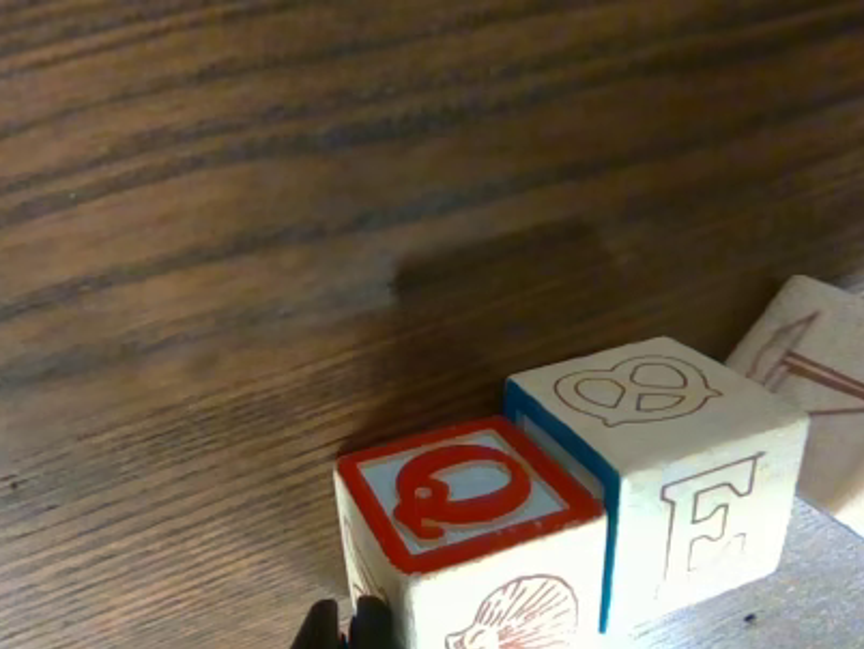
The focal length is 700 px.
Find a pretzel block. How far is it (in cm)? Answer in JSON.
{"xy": [665, 430], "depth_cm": 9.5}
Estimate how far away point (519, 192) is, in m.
0.101
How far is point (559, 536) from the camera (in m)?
0.089
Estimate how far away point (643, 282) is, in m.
0.114
